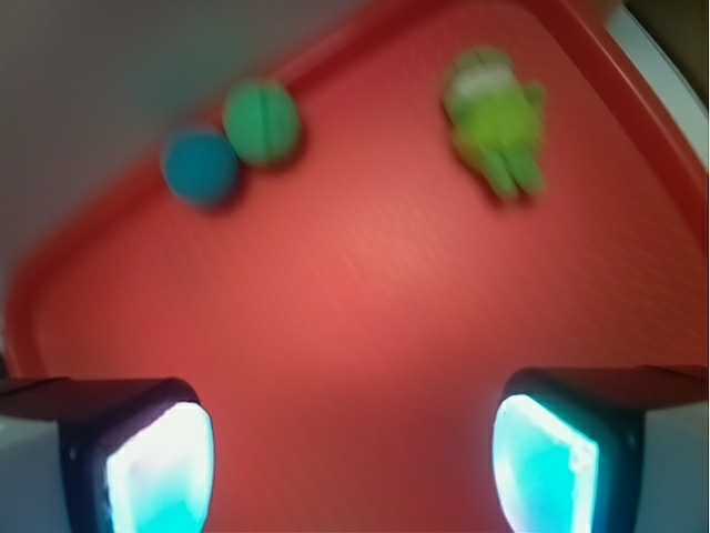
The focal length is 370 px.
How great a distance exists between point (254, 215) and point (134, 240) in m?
0.080

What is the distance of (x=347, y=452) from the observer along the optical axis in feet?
0.644

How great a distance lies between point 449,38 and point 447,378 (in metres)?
0.193

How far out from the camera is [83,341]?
0.227 metres

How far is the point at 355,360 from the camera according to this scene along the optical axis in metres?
0.200

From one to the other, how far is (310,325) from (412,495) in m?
0.106

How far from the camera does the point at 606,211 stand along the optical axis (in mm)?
185

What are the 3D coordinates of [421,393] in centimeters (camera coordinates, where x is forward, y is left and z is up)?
(19.3, -4.4, -6.5)

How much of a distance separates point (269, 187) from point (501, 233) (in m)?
0.133

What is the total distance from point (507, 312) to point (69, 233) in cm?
27.3

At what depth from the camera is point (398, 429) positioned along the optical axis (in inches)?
7.60

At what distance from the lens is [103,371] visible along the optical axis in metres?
0.224

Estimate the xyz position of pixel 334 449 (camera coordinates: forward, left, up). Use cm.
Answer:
(19.8, 0.2, -9.7)

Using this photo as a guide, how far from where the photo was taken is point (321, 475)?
198 mm

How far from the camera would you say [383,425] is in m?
0.194

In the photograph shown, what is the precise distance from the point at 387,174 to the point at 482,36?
9.9 cm

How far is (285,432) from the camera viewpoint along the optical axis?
203 mm

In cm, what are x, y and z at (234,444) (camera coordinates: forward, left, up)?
(20.7, 5.9, -10.0)
